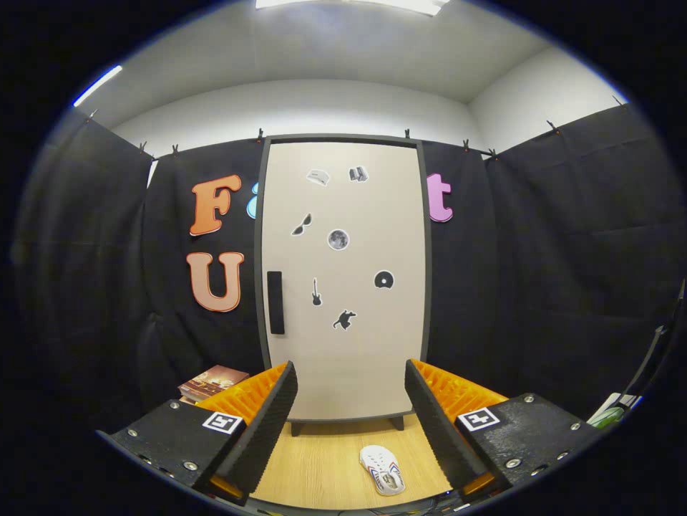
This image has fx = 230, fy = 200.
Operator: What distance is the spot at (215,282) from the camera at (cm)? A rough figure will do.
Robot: Close to 98 centimeters.
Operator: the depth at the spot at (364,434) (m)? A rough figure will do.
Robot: Close to 0.50 meters.
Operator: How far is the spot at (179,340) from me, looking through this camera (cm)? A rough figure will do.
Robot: The depth is 94 centimeters.
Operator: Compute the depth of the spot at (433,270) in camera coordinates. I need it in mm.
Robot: The depth is 1060 millimeters.
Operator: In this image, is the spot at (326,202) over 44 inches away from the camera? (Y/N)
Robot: N
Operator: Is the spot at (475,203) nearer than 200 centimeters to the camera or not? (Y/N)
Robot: Y
